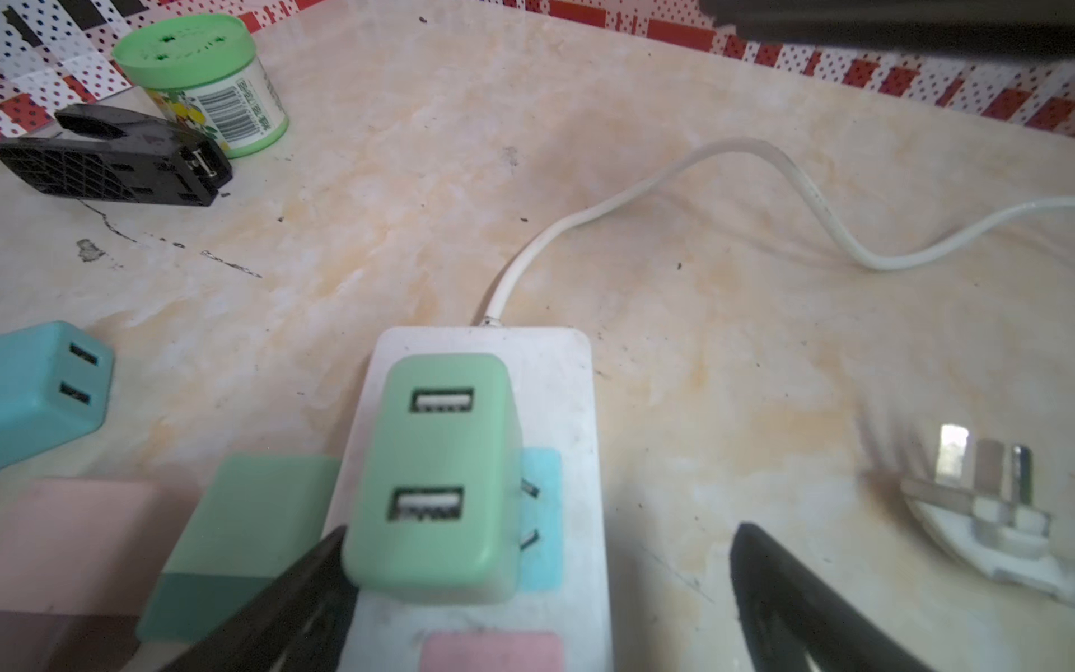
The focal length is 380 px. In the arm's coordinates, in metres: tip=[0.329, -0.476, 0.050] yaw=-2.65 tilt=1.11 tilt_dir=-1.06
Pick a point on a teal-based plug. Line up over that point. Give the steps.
Teal-based plug: pixel (431, 544)
Going straight down, the gripper lands at: (543, 555)
Offset right in the picture ≈ -0.017 m
Offset up in the picture ≈ -0.004 m
Picture right, in the arm's axes = (cos(yaw), sin(yaw)) = (cos(-2.65), sin(-2.65)) = (-0.882, -0.472)
Picture up, in the arm's axes = (-sin(yaw), cos(yaw)) = (0.472, -0.882)
Move = offset right · picture right + offset up · picture up = -0.017 · (-0.882, -0.472) + (-0.004) · (0.472, -0.882) = (0.013, 0.012) m
New position = tip + move = (0.329, -0.476) + (0.013, 0.012) = (0.342, -0.464) m
Length of the move = √(0.013² + 0.012²) = 0.018 m
Lined up already (within 0.02 m)? 0.018 < 0.02, so yes
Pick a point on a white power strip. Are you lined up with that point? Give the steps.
White power strip: pixel (543, 353)
Going straight down, the gripper lands at: (543, 555)
Offset right in the picture ≈ 0.000 m
Offset up in the picture ≈ 0.058 m
Picture right, in the arm's axes = (cos(yaw), sin(yaw)) = (cos(-2.65), sin(-2.65)) = (-0.882, -0.472)
Picture up, in the arm's axes = (-sin(yaw), cos(yaw)) = (0.472, -0.882)
Move = offset right · picture right + offset up · picture up = 0.000 · (-0.882, -0.472) + 0.058 · (0.472, -0.882) = (0.027, -0.051) m
New position = tip + move = (0.329, -0.476) + (0.027, -0.051) = (0.356, -0.527) m
Length of the move = √(0.027² + (-0.051)²) = 0.058 m
Lined up (within 0.02 m)? 0.058 ≥ 0.02, so no
